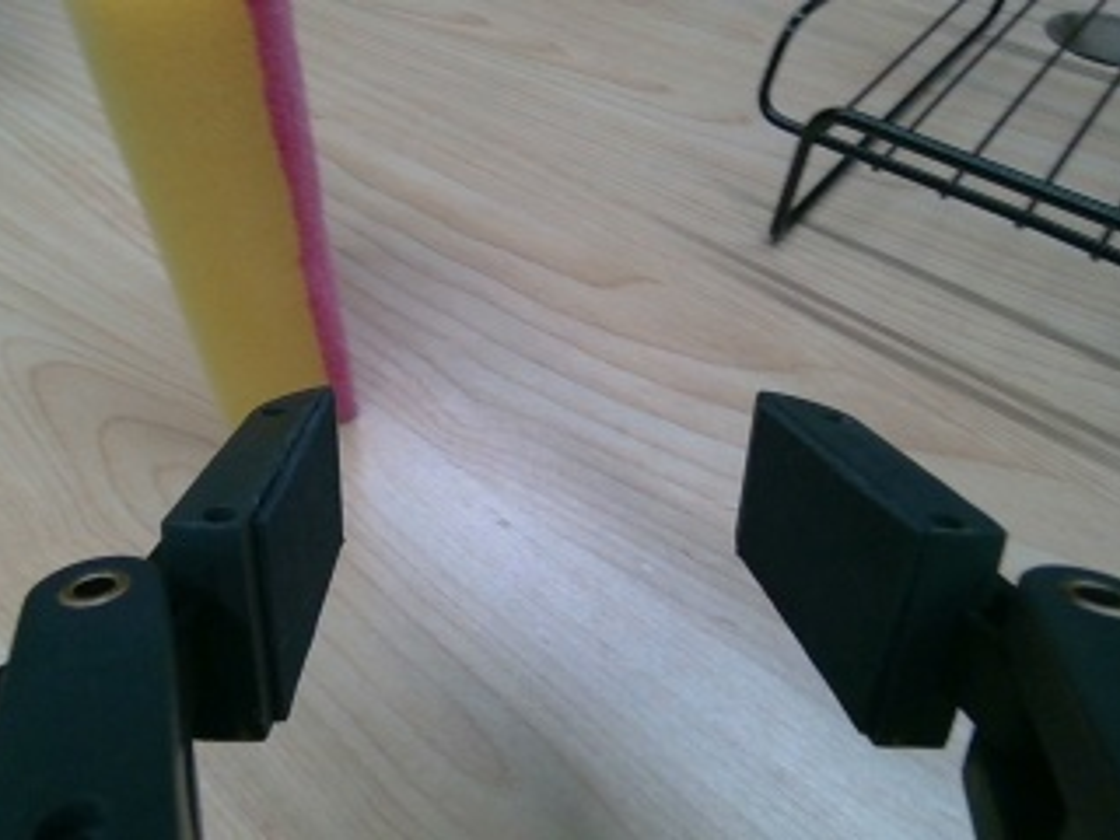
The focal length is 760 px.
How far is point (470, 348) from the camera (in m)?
0.201
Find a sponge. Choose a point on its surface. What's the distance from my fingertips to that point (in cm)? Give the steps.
Where the fingertips would meet: at (538, 464), depth ≈ 11.2 cm
Sponge: at (194, 61), depth ≈ 11.1 cm
Forward = object depth - fingertip depth = 11.1 - 11.2 = -0.1 cm
Right of the fingertips ≈ -5.0 cm
Down from the fingertips ≈ -5.9 cm
Distance = √(forward² + right² + down²) = √((-0.1)² + (-5.0)² + (-5.9)²) = 7.7 cm
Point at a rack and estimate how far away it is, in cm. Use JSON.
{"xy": [1037, 110], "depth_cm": 27.8}
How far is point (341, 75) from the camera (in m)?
0.287
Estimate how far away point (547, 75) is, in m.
0.288
